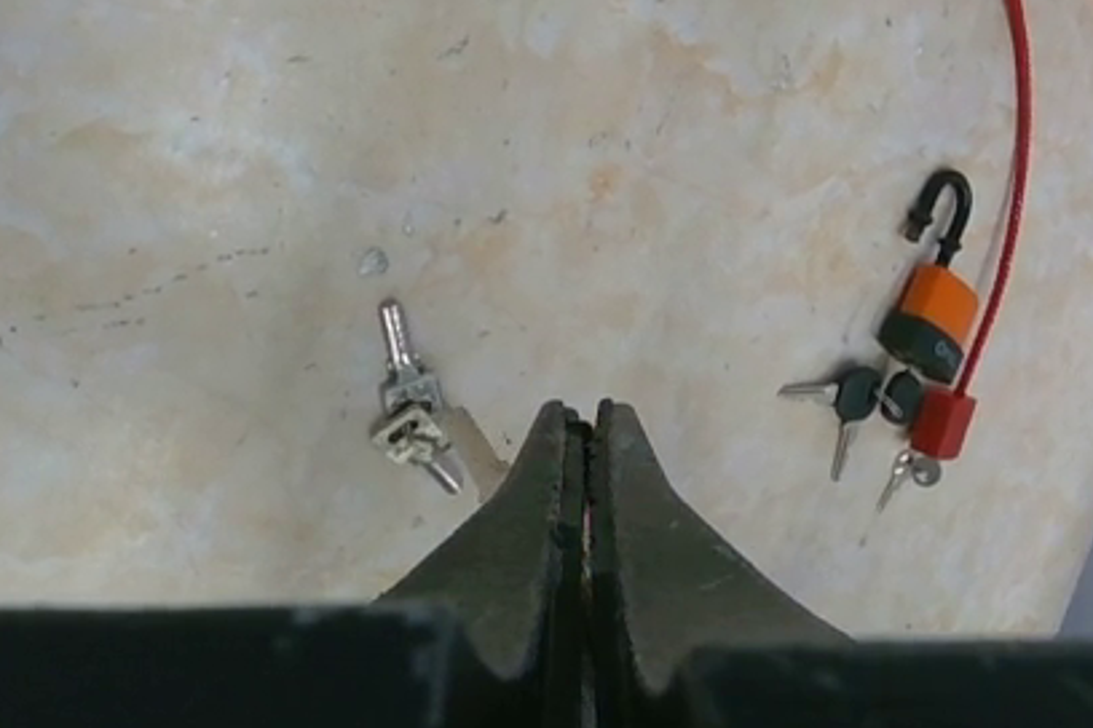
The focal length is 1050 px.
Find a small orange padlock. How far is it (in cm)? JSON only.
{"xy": [925, 335], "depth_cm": 45.7}
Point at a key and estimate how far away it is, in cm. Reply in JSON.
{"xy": [853, 394], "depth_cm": 45.5}
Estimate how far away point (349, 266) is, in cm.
29.5
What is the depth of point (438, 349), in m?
0.32
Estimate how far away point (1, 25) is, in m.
0.23
